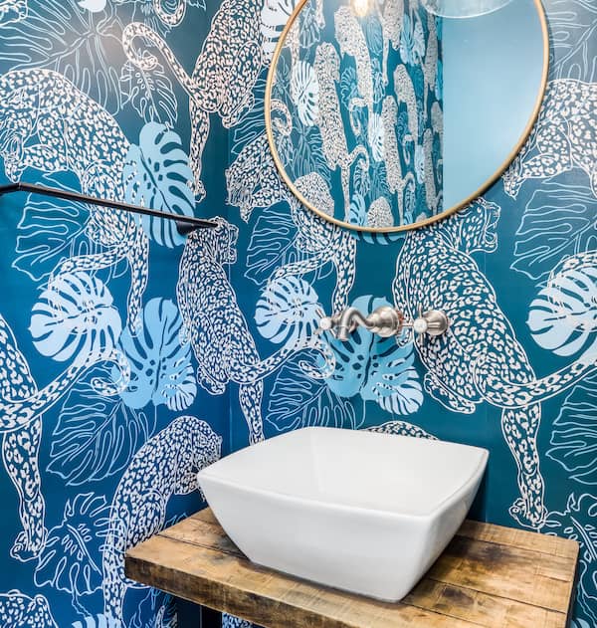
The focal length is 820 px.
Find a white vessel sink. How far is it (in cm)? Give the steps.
Location: (345, 506)
Edge pixels: (208, 502), (469, 506)
Size in the image = sqrt((469 - 208)**2 + (506 - 502)**2) = 261 px
Actual size ~ 36.7 cm
Depth = focal length * actual size / size in the image = 820 * 36.7 / 261 = 115.3 cm
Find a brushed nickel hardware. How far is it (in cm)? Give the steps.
Location: (384, 322)
Edge pixels: (319, 323), (449, 322)
Size in the image = sqrt((449 - 319)**2 + (323 - 322)**2) = 130 px
Actual size ~ 21.2 cm
Depth = focal length * actual size / size in the image = 820 * 21.2 / 130 = 133.7 cm
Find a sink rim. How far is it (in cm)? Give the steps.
Location: (342, 506)
Edge pixels: (197, 480), (480, 480)
Size in the image = 480 - 197 = 283 px
Actual size ~ 38.1 cm
Depth = focal length * actual size / size in the image = 820 * 38.1 / 283 = 110.4 cm
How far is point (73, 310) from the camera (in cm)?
125.6
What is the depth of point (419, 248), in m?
1.378
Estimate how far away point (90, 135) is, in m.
1.281
